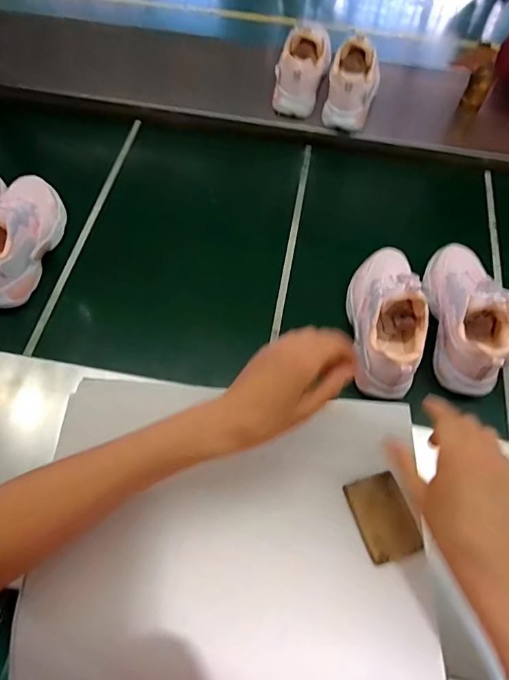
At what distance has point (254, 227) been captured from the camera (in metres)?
0.672

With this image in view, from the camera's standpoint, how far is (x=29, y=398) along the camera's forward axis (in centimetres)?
110.1

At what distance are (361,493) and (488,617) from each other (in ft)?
0.443

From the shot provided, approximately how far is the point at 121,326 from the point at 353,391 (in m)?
0.332

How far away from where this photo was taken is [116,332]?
609mm

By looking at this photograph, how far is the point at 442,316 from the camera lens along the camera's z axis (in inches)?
21.86

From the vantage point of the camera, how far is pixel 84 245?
64.9 centimetres

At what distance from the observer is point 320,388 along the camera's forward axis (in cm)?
35.5

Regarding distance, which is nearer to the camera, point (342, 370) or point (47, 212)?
point (342, 370)

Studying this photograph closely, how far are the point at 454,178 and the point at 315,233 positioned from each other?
10.70 inches

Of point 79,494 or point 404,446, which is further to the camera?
point 404,446

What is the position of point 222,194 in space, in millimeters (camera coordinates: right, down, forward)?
(-51, -231, 686)

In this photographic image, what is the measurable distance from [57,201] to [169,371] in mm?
318

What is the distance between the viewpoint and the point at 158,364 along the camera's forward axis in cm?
60.8

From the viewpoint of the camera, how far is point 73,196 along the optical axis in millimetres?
1020

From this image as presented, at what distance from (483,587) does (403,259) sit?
416mm

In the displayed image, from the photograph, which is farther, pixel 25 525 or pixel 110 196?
pixel 110 196

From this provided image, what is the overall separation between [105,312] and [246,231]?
24.4 cm

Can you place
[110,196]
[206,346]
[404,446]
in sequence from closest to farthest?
[404,446] < [206,346] < [110,196]

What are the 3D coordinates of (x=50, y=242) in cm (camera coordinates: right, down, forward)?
(-29.7, -14.2, 62.7)

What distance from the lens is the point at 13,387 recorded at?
3.498 feet

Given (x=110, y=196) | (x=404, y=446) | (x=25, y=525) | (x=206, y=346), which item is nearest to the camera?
(x=25, y=525)

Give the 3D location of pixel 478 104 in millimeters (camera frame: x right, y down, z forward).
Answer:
(400, -421, 771)
